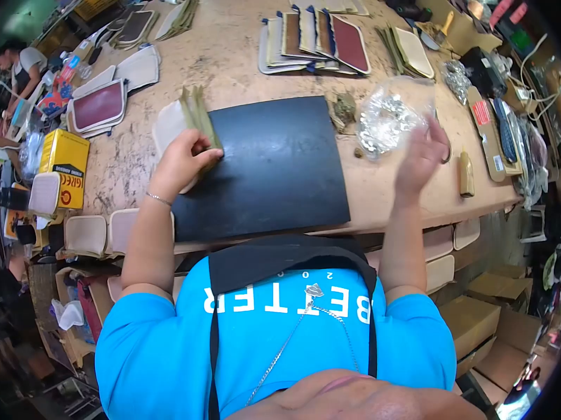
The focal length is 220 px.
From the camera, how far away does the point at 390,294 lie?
0.328 m

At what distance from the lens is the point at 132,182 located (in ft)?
1.518

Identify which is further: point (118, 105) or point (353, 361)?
point (118, 105)

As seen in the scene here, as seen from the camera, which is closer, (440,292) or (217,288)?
(217,288)

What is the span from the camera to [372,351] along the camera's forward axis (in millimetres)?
176

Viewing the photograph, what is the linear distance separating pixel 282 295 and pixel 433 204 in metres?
0.473

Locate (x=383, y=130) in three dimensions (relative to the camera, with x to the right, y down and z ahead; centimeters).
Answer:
(25.7, -19.3, 46.2)

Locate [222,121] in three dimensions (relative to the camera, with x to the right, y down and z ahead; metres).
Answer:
(-0.128, -0.199, 0.444)

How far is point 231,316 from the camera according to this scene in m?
0.217

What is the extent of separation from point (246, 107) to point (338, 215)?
31.4cm

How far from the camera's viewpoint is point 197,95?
0.449m

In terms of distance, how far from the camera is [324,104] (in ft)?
1.478

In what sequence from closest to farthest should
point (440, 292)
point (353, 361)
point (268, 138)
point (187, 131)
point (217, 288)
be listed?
point (353, 361) < point (217, 288) < point (187, 131) < point (268, 138) < point (440, 292)

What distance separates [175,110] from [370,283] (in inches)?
20.18

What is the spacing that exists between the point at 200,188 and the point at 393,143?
1.404 feet

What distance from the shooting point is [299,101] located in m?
0.447

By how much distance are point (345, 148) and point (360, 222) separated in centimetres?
17.1

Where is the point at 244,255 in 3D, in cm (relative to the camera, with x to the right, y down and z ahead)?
(-5.0, 6.4, 29.4)

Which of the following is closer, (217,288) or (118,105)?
(217,288)

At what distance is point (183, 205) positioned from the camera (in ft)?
1.425

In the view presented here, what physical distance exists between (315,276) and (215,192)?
0.279 meters

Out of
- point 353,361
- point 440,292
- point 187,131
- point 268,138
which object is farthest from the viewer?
point 440,292

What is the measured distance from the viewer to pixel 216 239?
0.440 m
